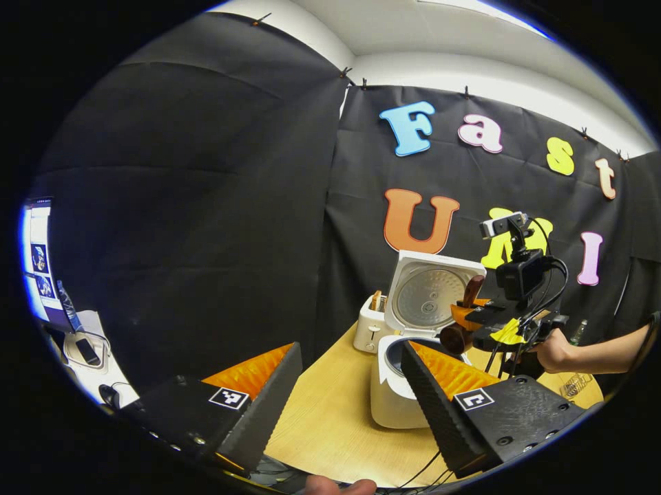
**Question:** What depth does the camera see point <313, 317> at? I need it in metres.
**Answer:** 0.953 m.

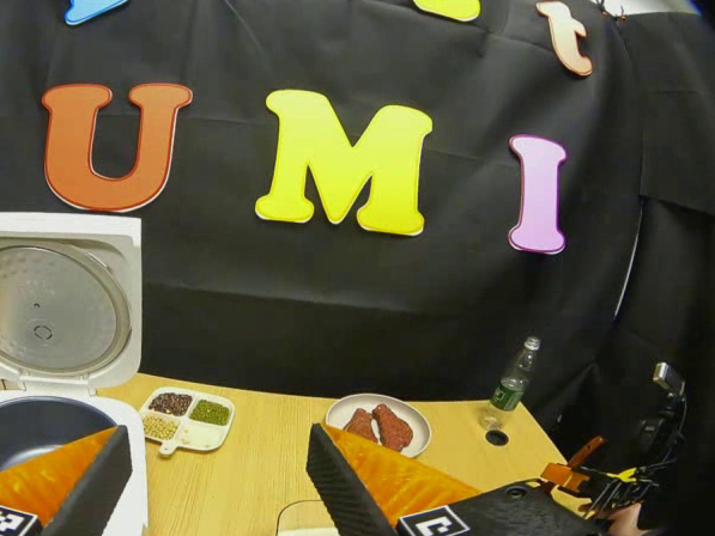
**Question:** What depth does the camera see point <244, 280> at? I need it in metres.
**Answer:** 0.720 m.

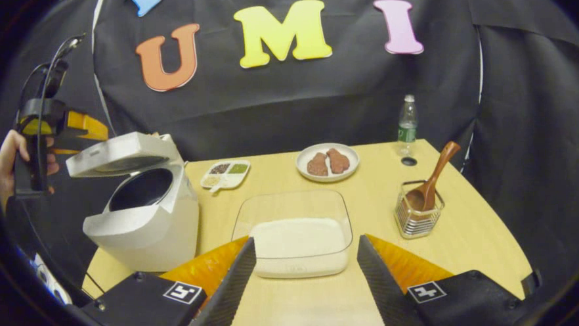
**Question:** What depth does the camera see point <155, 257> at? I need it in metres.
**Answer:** 0.298 m.

